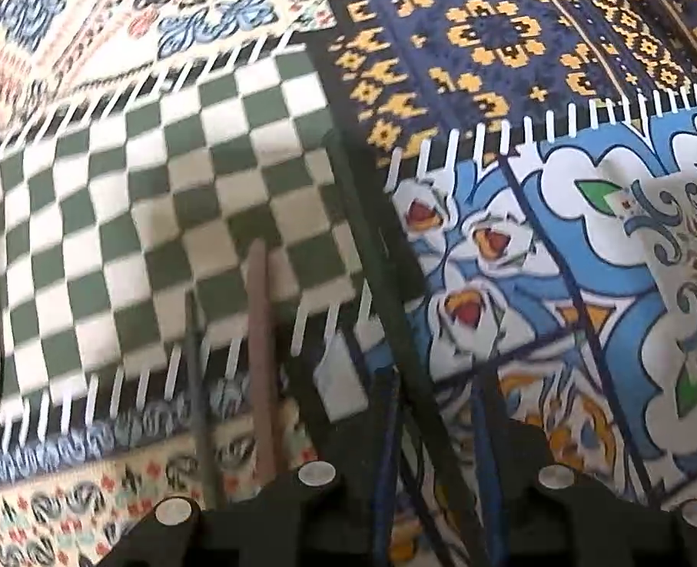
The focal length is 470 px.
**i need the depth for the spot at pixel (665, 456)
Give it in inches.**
The camera is 4.6 inches from the spot at pixel (665, 456).

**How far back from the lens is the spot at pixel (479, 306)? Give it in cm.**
The depth is 13.0 centimeters.

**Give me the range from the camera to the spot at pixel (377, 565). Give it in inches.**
Roughly 2.7 inches.

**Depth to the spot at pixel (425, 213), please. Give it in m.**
I'd say 0.139 meters.

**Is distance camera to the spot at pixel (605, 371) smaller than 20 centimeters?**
yes

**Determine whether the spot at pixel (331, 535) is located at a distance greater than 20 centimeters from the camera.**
no

